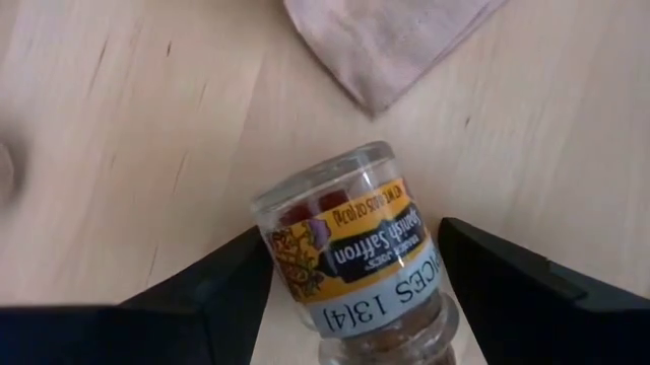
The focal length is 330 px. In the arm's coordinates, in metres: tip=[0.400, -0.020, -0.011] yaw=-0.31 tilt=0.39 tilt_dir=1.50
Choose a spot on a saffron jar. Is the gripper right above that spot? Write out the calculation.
Saffron jar: at (353, 243)
Where the gripper would land: (357, 238)
Offset right in the picture ≈ 0.000 m
Offset up in the picture ≈ 0.004 m
Picture right, in the arm's axes = (cos(yaw), sin(yaw)) = (cos(-0.31), sin(-0.31)) = (0.952, -0.305)
Picture up, in the arm's axes = (-sin(yaw), cos(yaw)) = (0.305, 0.952)
Move = offset right · picture right + offset up · picture up = 0.000 · (0.952, -0.305) + 0.004 · (0.305, 0.952) = (0.001, 0.004) m
New position = tip + move = (0.400, -0.020) + (0.001, 0.004) = (0.401, -0.016) m
Distance to move = √(0.001² + 0.004²) = 0.004 m
Lined up (within 0.02 m)? 0.004 < 0.02, so yes
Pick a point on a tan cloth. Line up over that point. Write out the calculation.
Tan cloth: at (386, 37)
Where the gripper would land: (357, 238)
Offset right in the picture ≈ 0.009 m
Offset up in the picture ≈ 0.061 m
Picture right, in the arm's axes = (cos(yaw), sin(yaw)) = (cos(-0.31), sin(-0.31)) = (0.952, -0.305)
Picture up, in the arm's axes = (-sin(yaw), cos(yaw)) = (0.305, 0.952)
Move = offset right · picture right + offset up · picture up = 0.009 · (0.952, -0.305) + 0.061 · (0.305, 0.952) = (0.027, 0.055) m
New position = tip + move = (0.400, -0.020) + (0.027, 0.055) = (0.427, 0.035) m
Distance to move = √(0.027² + 0.055²) = 0.061 m
Lined up before moving (within 0.02 m)? 0.061 ≥ 0.02, so no
